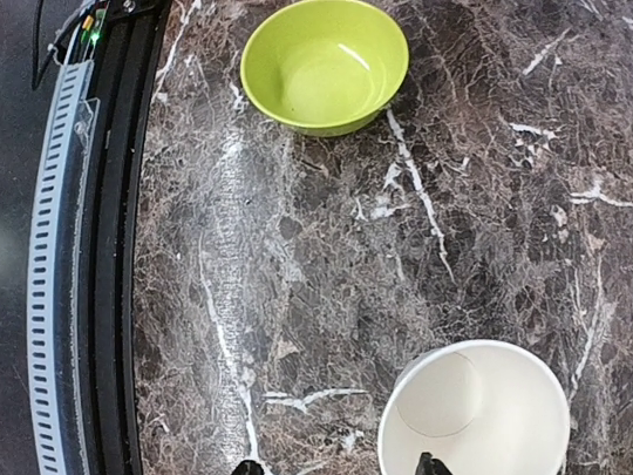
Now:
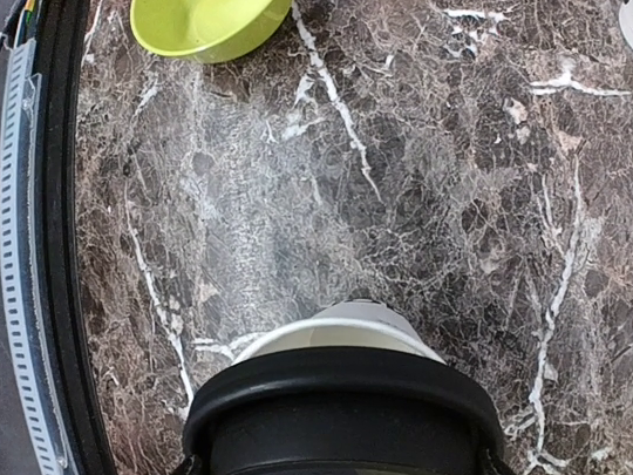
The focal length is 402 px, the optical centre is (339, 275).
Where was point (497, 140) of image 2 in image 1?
[544, 238]
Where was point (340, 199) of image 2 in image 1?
[420, 278]
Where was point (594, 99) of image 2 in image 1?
[615, 209]
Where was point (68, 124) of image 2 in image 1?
[132, 160]
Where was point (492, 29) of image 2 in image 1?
[545, 145]
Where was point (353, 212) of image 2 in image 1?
[430, 290]
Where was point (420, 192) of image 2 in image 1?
[485, 277]
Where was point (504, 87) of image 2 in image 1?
[552, 195]
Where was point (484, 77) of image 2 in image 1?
[538, 186]
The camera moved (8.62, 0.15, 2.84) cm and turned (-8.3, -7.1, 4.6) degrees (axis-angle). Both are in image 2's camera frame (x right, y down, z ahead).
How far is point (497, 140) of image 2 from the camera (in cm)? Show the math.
In image 1: (544, 238)
Lens distortion: too large to triangulate
Estimated depth ≈ 21.1 cm
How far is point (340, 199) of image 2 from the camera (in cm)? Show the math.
In image 1: (420, 278)
Lens distortion: small
Corrected for the turn = (420, 278) rotated by (8.3, 7.1, -4.6) degrees = (472, 210)
Shift in x = 472 − 340 = 132 px
Pixels from centre = 472 − 339 = 133 px
Depth = (focal length × move right − pixels from centre × move ahead) ÷ shift = (402 × 8.62 − 133 × 2.84) ÷ 132 = (3465.24 − 377.72) ÷ 132 = 3087.52 ÷ 132 = 23.4 cm
